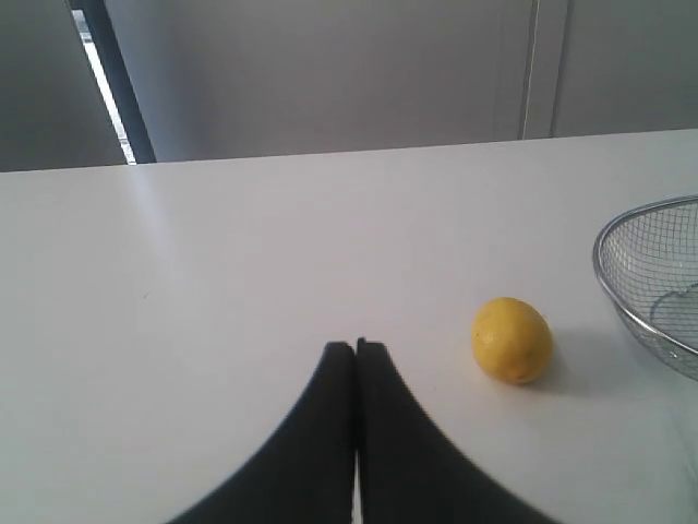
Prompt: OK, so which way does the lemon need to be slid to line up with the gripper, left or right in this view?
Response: left

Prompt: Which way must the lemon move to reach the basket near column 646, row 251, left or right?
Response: right

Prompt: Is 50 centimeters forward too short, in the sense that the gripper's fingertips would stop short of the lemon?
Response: No.

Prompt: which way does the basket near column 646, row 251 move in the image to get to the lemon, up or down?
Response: down

